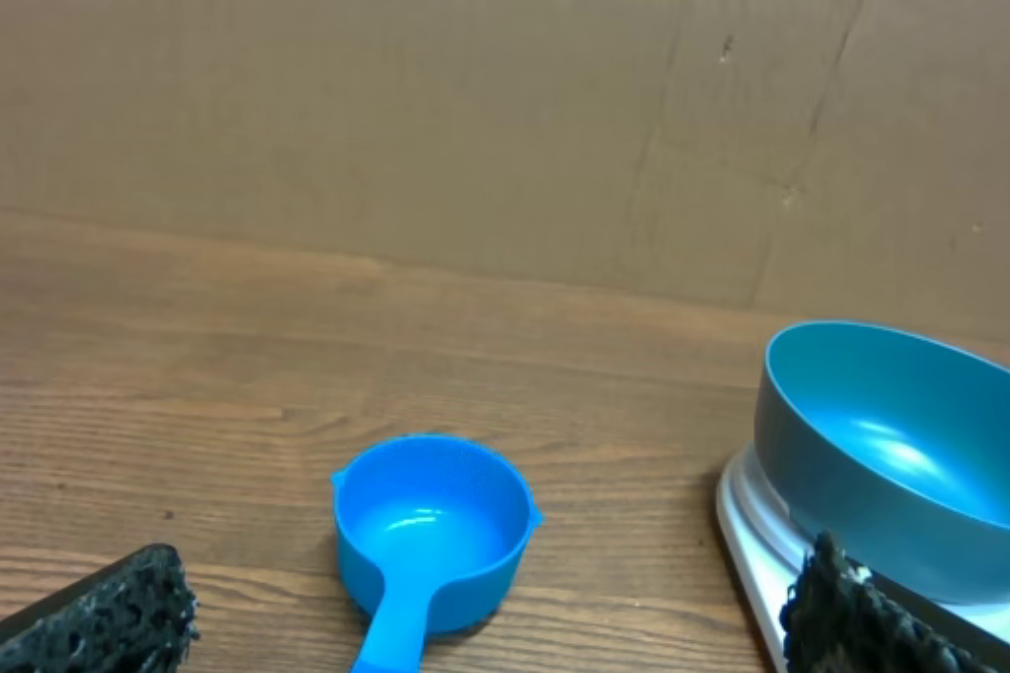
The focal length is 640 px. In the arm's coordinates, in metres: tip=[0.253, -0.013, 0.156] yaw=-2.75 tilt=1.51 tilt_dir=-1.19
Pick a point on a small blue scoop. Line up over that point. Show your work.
Small blue scoop: at (426, 542)
Going straight down, the gripper lands: below the picture
Gap right in the picture ≈ -0.011 m
Gap up in the picture ≈ 0.156 m
Picture right, in the arm's axes = (cos(yaw), sin(yaw)) = (cos(-2.75), sin(-2.75)) = (-0.924, -0.382)
Picture up, in the arm's axes = (-sin(yaw), cos(yaw)) = (0.382, -0.924)
Move = gap right * picture right + gap up * picture up = -0.011 * (-0.924, -0.382) + 0.156 * (0.382, -0.924) = (0.070, -0.140) m
New position = tip + move = (0.253, -0.013) + (0.070, -0.140) = (0.323, -0.153) m
Distance to move = sqrt(0.070^2 + (-0.140)^2) = 0.157 m
Lined up already (within 0.02 m)? 0.157 >= 0.02, so no
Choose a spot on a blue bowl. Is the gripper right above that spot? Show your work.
Blue bowl: at (947, 453)
Going straight down, the gripper lands: below the picture
Gap right in the picture ≈ 0.274 m
Gap up in the picture ≈ 0.221 m
Picture right, in the arm's axes = (cos(yaw), sin(yaw)) = (cos(-2.75), sin(-2.75)) = (-0.924, -0.382)
Picture up, in the arm's axes = (-sin(yaw), cos(yaw)) = (0.382, -0.924)
Move = gap right * picture right + gap up * picture up = 0.274 * (-0.924, -0.382) + 0.221 * (0.382, -0.924) = (-0.169, -0.309) m
New position = tip + move = (0.253, -0.013) + (-0.169, -0.309) = (0.084, -0.322) m
Distance to move = sqrt((-0.169)^2 + (-0.309)^2) = 0.352 m
Lined up (within 0.02 m)? 0.352 >= 0.02, so no
